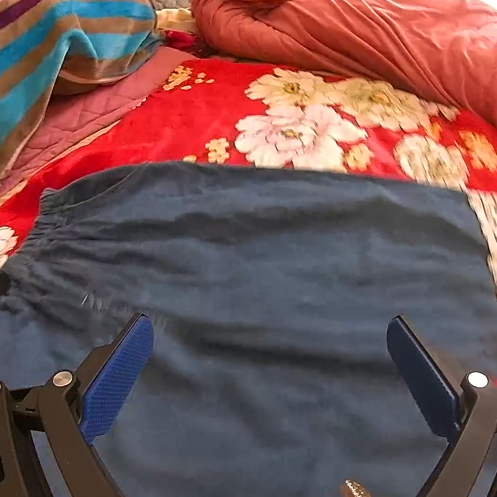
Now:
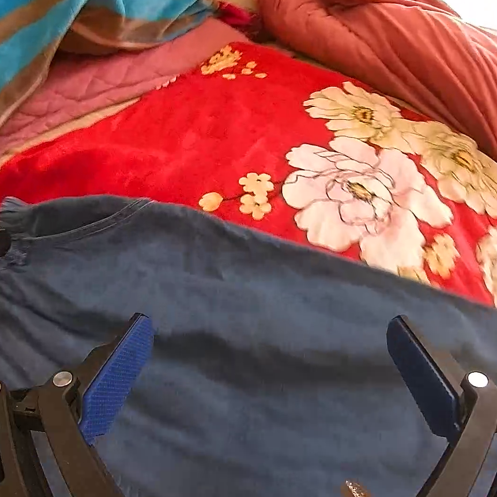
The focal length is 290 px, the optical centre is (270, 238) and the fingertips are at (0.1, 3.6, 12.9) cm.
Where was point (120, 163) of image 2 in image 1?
[121, 156]
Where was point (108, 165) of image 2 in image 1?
[113, 159]
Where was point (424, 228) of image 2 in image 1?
[342, 144]
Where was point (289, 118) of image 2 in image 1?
[235, 103]
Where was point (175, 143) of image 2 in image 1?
[156, 136]
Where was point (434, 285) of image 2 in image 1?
[352, 173]
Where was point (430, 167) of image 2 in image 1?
[348, 109]
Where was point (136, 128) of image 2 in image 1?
[126, 134]
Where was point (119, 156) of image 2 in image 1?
[119, 153]
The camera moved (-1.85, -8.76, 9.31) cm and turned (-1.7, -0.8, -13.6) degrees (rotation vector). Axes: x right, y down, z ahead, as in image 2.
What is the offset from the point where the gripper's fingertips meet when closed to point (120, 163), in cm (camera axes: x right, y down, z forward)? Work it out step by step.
Match in image 1: (121, 156)
Lens distortion: too large to triangulate
Depth by eye: about 22.1 cm
Right of the camera: about -12.9 cm
Down from the camera: about -6.5 cm
Offset = (right, down, depth) - fingertips = (-12.9, -6.5, 22.1) - (0.1, 3.6, 12.9) = (-13.0, -10.1, 9.2) cm
Between the fingers? no
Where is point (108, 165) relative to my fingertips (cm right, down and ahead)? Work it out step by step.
Match in image 1: (113, 159)
Lens distortion: too large to triangulate
Depth by eye: about 21.6 cm
Right of the camera: about -13.9 cm
Down from the camera: about -6.3 cm
Offset = (right, down, depth) - fingertips = (-13.9, -6.3, 21.6) - (0.1, 3.6, 12.9) = (-14.0, -9.9, 8.7) cm
Between the fingers? no
